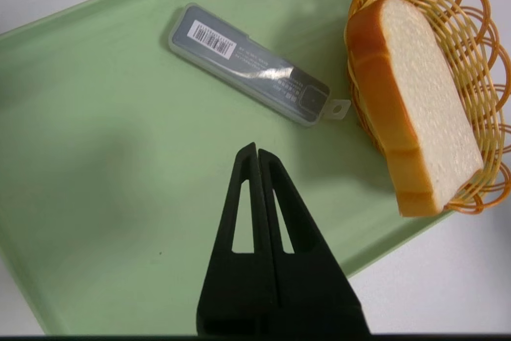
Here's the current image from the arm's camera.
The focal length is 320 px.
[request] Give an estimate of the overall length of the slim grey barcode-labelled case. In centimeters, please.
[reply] 13.7 cm
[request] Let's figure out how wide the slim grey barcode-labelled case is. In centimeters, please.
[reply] 3.6 cm
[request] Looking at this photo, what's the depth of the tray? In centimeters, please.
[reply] 22.2 cm
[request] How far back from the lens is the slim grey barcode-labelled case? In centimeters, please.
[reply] 23.2 cm
